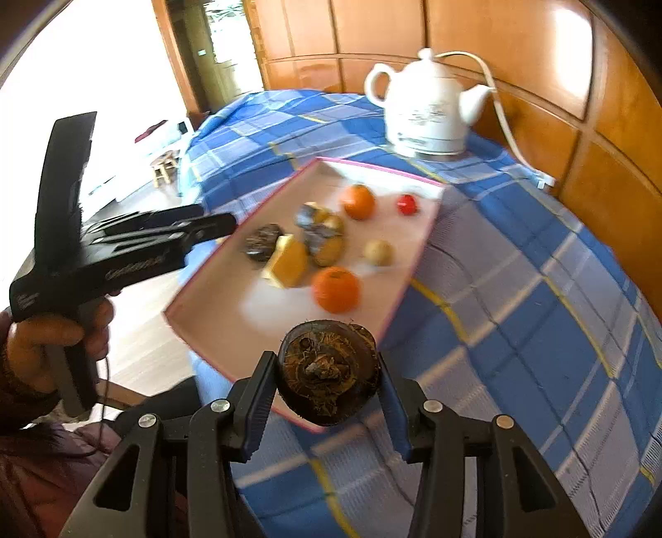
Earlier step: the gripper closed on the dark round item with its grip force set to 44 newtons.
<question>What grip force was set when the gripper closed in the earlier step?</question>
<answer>The grip force was set to 44 newtons.</answer>
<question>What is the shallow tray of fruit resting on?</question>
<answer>A blue plaid cloth</answer>
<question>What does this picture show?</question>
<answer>A gripper holds a dark, shrivelled round item near a tray of assorted fruit on a blue plaid cloth, with a white teapot-shaped vessel behind and a person's hand holding another black gripper on the left.</answer>
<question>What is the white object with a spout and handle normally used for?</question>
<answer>It is normally used for holding and pouring hot drinks or water.</answer>
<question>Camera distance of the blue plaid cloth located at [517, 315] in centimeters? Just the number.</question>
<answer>20.1</answer>
